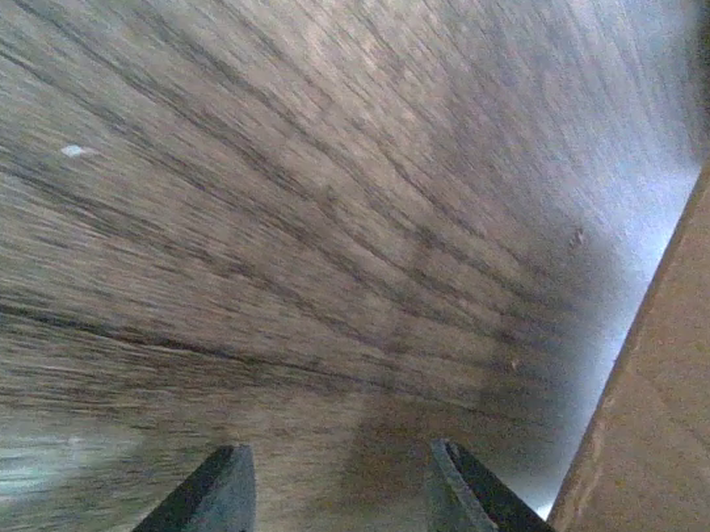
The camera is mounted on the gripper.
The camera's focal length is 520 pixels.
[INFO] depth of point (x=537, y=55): 6.2 inches
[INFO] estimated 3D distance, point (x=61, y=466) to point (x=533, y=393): 7.7 inches
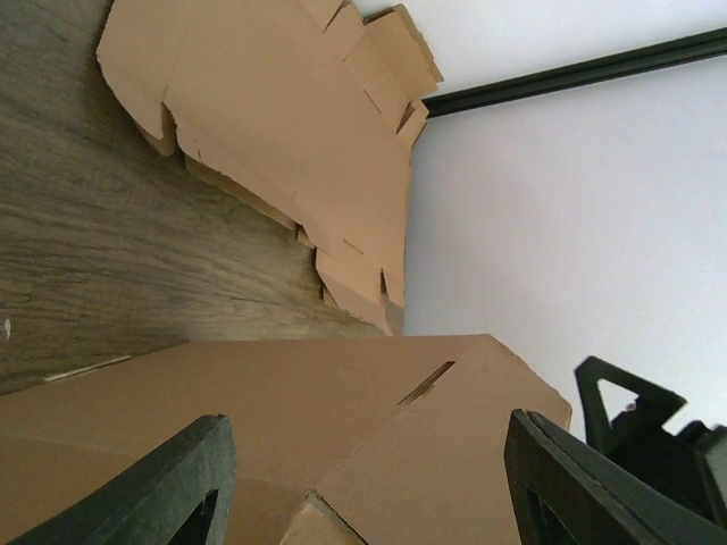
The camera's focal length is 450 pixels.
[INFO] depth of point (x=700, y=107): 26.9 inches
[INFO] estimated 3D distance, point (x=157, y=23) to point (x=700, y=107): 30.0 inches
